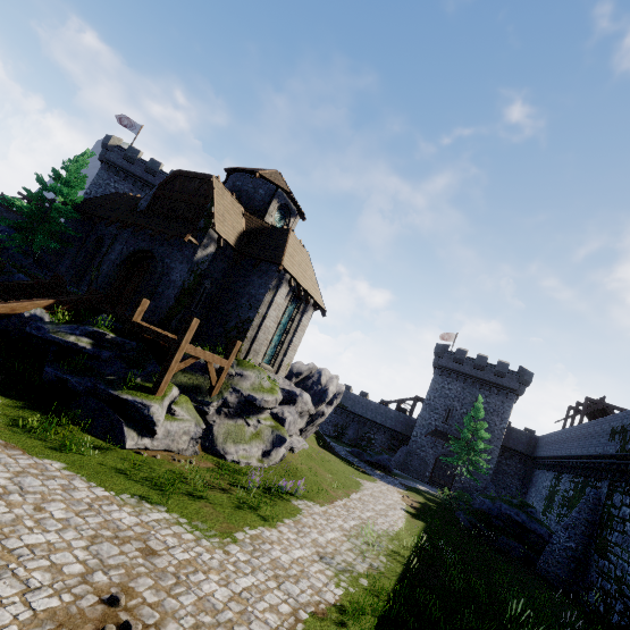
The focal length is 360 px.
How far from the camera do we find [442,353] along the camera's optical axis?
46.5 metres

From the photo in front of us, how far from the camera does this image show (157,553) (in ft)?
23.9

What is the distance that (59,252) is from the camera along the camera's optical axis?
29.2m

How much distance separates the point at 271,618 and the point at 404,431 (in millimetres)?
44863

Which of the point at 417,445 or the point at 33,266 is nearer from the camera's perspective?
the point at 33,266

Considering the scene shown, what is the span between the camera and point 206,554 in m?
7.94

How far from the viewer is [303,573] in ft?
28.9

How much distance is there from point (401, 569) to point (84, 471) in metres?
10.2

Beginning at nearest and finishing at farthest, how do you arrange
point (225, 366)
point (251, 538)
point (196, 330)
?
point (251, 538), point (225, 366), point (196, 330)

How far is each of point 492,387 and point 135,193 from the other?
164ft

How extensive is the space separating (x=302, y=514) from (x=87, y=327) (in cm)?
1055

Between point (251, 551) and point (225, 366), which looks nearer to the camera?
point (251, 551)

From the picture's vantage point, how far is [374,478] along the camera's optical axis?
95.2 feet

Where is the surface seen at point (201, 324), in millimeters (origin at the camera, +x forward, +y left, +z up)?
(21186, 6445, -573)

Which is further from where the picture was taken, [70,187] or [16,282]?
[70,187]

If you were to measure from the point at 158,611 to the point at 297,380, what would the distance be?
19.9 meters

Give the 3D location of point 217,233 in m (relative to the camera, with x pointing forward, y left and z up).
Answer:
(19.71, 5.10, 4.27)

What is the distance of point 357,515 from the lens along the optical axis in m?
15.9

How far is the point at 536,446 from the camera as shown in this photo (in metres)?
40.8

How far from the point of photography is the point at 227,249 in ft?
70.1

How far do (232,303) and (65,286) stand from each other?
8032mm

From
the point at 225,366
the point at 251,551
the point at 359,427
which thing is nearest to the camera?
the point at 251,551

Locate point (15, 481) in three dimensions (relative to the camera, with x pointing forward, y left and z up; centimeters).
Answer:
(789, 632, -355)
